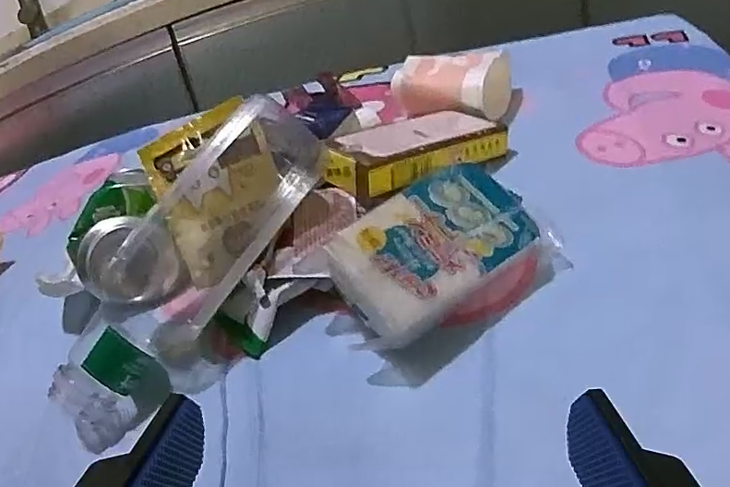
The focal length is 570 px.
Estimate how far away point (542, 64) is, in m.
0.506
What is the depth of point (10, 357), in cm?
34.1
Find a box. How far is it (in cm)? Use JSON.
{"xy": [417, 149], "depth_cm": 34.2}
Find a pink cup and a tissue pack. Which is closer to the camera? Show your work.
Pink cup: at (454, 84), depth ≈ 41.3 cm
Tissue pack: at (436, 246), depth ≈ 27.3 cm
Comparison: 27.3 < 41.3
Closer to the camera: tissue pack
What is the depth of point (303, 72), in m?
0.909
